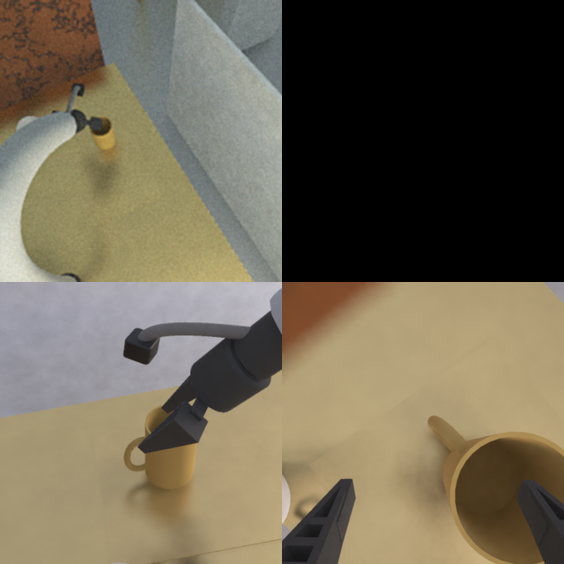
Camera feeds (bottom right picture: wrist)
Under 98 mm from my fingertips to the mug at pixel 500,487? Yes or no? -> No
